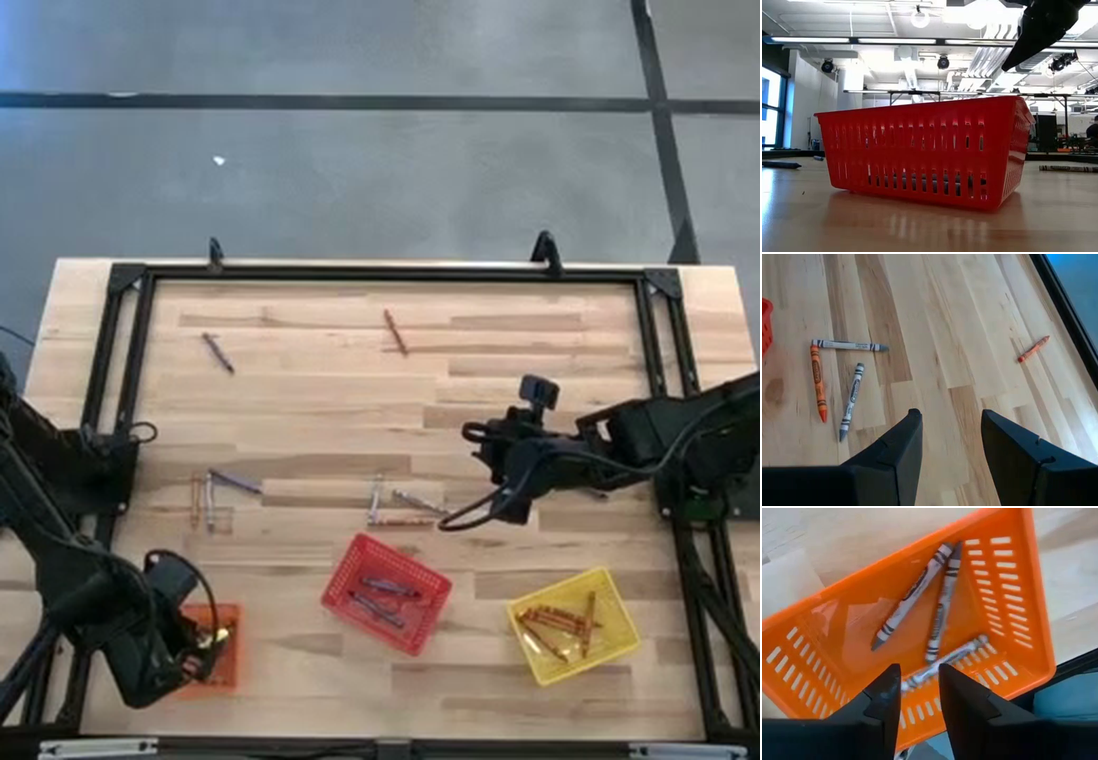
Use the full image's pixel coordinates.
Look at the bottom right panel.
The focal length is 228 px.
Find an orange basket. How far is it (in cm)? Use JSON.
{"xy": [1012, 606], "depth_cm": 14.0}
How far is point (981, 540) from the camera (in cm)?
13.3
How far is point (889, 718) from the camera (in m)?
0.064
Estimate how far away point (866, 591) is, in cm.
15.8
